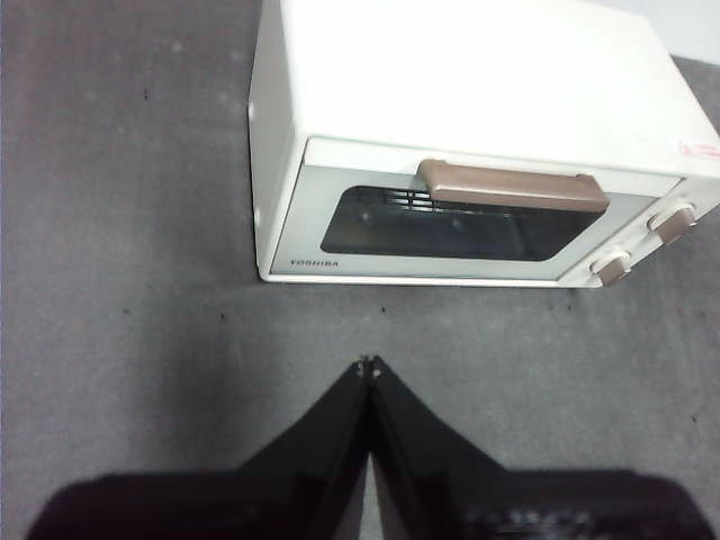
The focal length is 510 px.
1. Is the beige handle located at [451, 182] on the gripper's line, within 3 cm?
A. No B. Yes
A
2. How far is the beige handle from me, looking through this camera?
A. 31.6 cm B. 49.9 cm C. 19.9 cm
A
